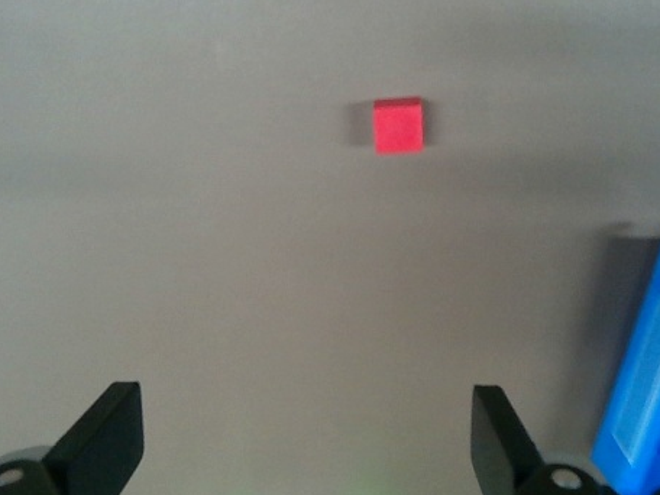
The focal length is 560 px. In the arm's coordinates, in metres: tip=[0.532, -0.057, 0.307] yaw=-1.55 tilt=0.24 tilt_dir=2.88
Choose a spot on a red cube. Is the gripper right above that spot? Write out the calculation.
Red cube: pixel (398, 116)
Where the gripper would land: (353, 174)
Error right in the picture ≈ 0.034 m
Error up in the picture ≈ 0.048 m
Picture right, in the arm's axes = (cos(yaw), sin(yaw)) = (cos(-1.55), sin(-1.55)) = (0.021, -1.000)
Picture up, in the arm's axes = (-sin(yaw), cos(yaw)) = (1.000, 0.021)
Move = error right * picture right + error up * picture up = 0.034 * (0.021, -1.000) + 0.048 * (1.000, 0.021) = (0.049, -0.033) m
Target = tip + move = (0.532, -0.057) + (0.049, -0.033) = (0.581, -0.090) m
Distance to move = sqrt(0.049^2 + (-0.033)^2) = 0.059 m
Lined up (within 0.02 m)? 0.059 >= 0.02, so no
